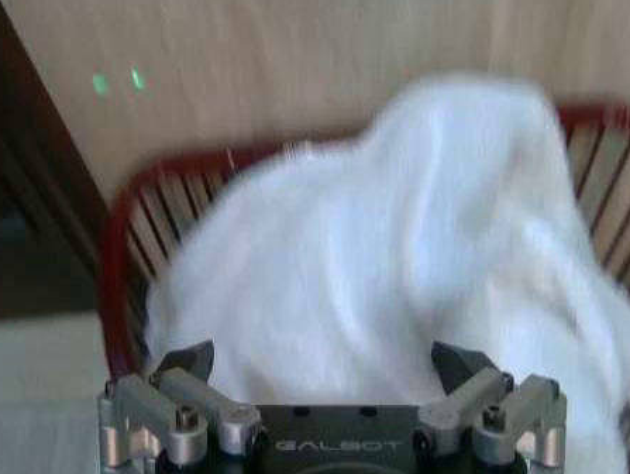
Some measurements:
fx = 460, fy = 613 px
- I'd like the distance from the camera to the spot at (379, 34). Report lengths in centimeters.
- Approximately 31.2 cm.
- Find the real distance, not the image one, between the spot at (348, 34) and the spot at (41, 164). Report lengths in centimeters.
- They're about 25.0 cm apart.
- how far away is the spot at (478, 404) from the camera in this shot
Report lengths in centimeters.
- Depth: 15.0 cm.
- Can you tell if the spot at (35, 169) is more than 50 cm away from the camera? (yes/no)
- No
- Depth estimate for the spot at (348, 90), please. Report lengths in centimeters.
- Close to 34.1 cm.
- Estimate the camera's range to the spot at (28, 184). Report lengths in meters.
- Depth: 0.366 m.
